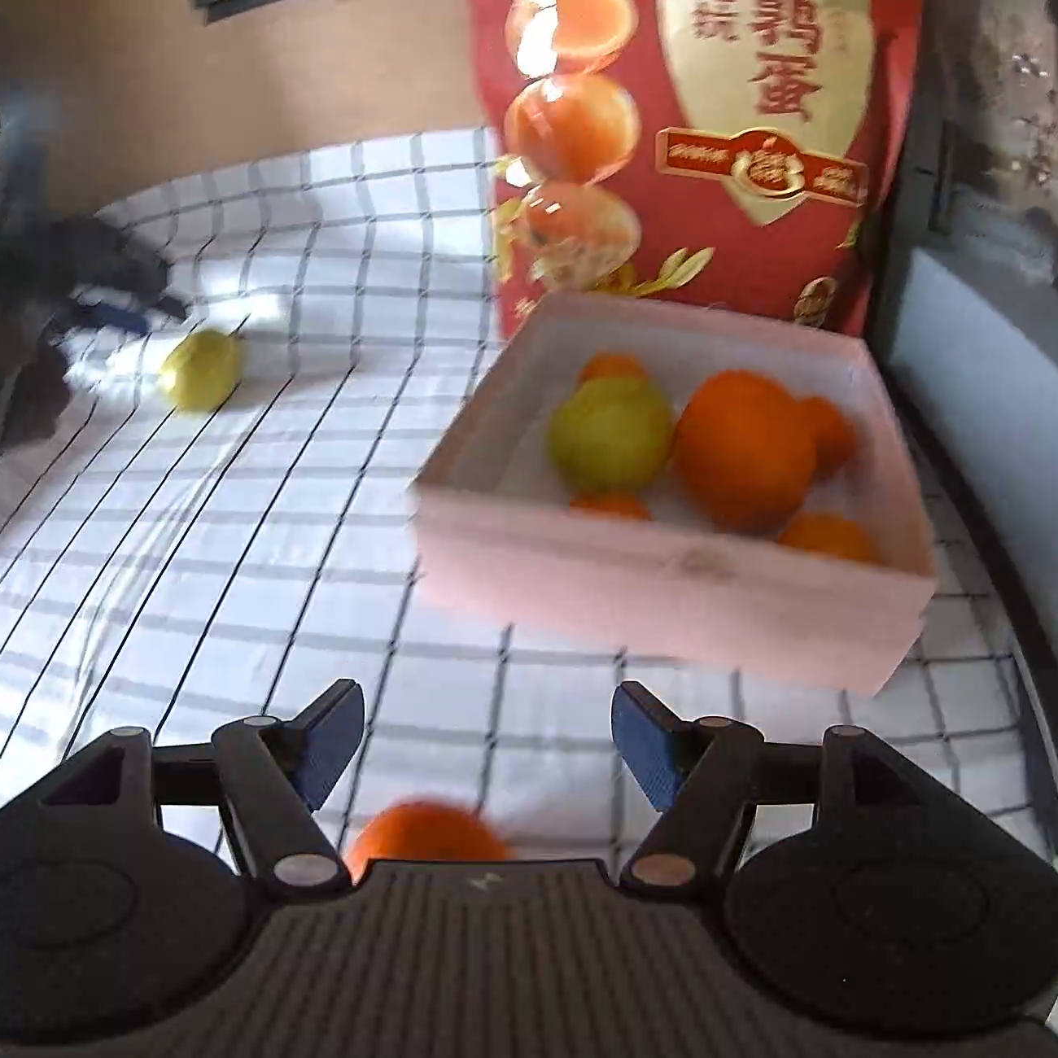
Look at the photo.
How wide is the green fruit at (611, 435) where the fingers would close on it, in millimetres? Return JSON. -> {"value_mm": 59}
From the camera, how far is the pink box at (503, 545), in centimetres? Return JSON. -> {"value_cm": 22.2}
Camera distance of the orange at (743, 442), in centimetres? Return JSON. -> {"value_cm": 24.7}
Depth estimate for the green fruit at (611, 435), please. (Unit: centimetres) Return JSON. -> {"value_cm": 26.7}
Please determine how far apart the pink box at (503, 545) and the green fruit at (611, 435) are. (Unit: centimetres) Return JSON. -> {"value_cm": 8.4}
